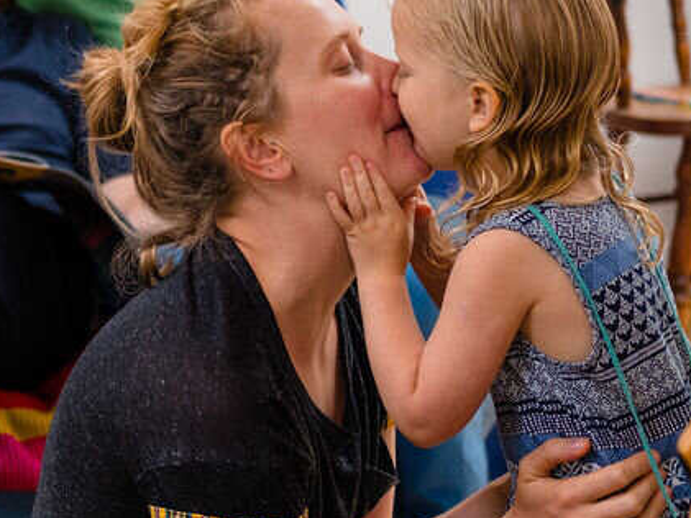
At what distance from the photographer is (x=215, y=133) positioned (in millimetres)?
1230

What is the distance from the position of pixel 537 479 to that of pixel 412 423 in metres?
0.10

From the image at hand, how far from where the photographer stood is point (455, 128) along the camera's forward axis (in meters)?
1.30

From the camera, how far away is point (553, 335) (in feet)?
4.30

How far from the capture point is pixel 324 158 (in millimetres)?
1250

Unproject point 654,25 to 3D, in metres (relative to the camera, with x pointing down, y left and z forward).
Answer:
(-0.53, -0.70, 3.74)

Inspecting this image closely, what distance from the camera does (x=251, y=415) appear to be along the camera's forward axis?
3.71 feet

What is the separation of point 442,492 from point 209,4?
1.21 m

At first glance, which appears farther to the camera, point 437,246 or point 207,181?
point 437,246

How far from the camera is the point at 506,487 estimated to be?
140 centimetres

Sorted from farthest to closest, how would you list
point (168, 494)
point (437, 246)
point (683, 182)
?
point (683, 182) → point (437, 246) → point (168, 494)

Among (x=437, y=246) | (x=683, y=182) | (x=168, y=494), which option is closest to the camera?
(x=168, y=494)

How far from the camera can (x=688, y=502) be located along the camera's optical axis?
53.0 inches

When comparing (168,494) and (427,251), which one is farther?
(427,251)

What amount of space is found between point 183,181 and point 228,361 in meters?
0.18

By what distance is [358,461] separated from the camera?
4.29 feet

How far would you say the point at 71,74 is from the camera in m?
2.63

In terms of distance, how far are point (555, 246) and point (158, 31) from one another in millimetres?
347

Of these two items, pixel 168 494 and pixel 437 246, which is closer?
pixel 168 494

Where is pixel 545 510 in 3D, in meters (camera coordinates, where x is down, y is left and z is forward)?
(0.19, -0.15, 1.24)

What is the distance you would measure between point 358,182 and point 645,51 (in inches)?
103

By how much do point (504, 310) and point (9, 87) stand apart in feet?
4.95

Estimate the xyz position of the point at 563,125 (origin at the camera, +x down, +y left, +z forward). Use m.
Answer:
(-0.11, -0.18, 1.33)
